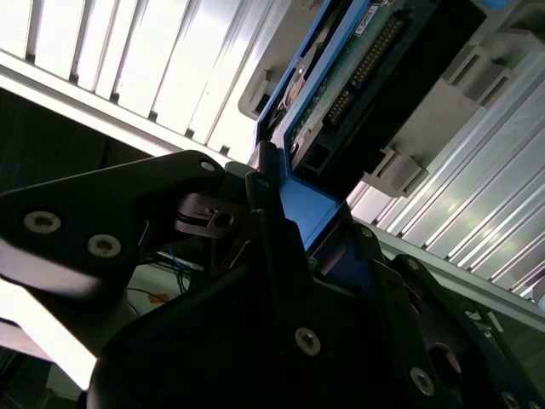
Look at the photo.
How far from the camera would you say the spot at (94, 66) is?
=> Approximately 31.7 cm
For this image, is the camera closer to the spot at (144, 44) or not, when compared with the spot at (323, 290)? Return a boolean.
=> False
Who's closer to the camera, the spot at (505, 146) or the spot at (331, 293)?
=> The spot at (331, 293)
